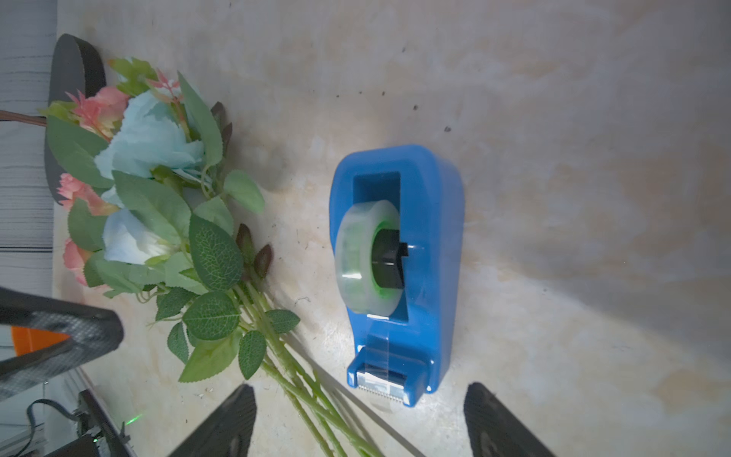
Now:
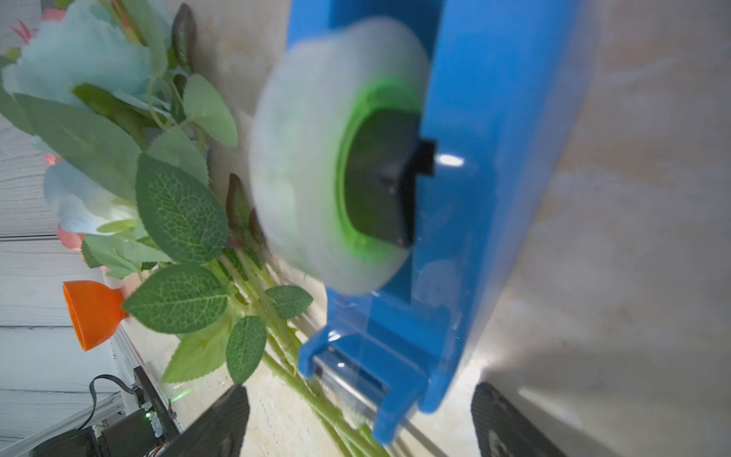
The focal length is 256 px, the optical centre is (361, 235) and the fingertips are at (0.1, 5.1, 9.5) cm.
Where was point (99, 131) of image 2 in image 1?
[164, 196]
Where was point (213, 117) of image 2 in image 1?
[244, 193]
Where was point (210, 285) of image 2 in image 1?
[229, 307]
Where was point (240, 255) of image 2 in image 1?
[249, 286]
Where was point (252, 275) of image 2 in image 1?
[256, 301]
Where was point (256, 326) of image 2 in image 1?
[258, 338]
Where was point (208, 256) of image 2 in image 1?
[228, 286]
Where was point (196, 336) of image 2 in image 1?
[203, 347]
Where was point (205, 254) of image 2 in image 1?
[227, 285]
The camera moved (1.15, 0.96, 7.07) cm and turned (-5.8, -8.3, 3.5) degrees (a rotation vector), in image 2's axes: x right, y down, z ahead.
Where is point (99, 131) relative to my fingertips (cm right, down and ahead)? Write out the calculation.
Same point in image 1: (164, 196)
Lens distortion: small
Without the rotation = (164, 196) rotated by (5.8, 8.3, -3.5) degrees = (212, 184)
Shift in x = 212 - 99 = 113 px
Pixels from centre = 212 - 361 = -149 px
Depth = (focal length × move right - pixels from centre × move ahead) / shift = (256 × 1.15 - (-149) × 7.07) / 113 = (294.4 - (-1053.43)) / 113 = 1347.83 / 113 = 11.9 cm
Right of the camera ≈ -12.2 cm
Down from the camera ≈ -4.5 cm
From the fingertips = (right, down, depth) - fingertips = (-12.2, -4.5, 11.9) - (0.1, 5.1, 9.5) = (-12.3, -9.6, 2.4) cm
Would the fingertips close on that exact spot? no
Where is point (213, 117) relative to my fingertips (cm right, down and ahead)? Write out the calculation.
Same point in image 1: (244, 193)
Lens distortion: small
Without the rotation = (244, 193) rotated by (5.8, 8.3, -3.5) degrees = (282, 175)
Shift in x = 282 - 213 = 69 px
Pixels from centre = 282 - 361 = -79 px
Depth = (focal length × move right - pixels from centre × move ahead) / shift = (256 × 1.15 - (-79) × 7.07) / 69 = (294.4 - (-558.53)) / 69 = 852.93 / 69 = 12.4 cm
Right of the camera ≈ -7.2 cm
Down from the camera ≈ -5.3 cm
From the fingertips = (right, down, depth) - fingertips = (-7.2, -5.3, 12.4) - (0.1, 5.1, 9.5) = (-7.3, -10.4, 2.9) cm
Would the fingertips close on that exact spot? no
